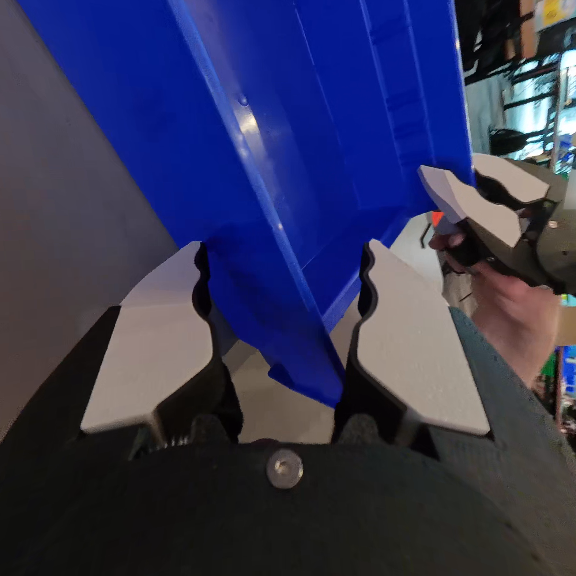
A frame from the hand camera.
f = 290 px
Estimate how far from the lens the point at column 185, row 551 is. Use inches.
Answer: 1.7 in.
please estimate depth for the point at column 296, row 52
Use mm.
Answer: 220 mm.
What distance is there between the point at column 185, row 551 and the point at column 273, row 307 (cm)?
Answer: 9.7 cm.
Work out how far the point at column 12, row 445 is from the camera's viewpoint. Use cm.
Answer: 5.7 cm.
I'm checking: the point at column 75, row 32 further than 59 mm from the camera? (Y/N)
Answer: Y.
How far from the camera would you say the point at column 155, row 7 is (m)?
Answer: 0.069 m.
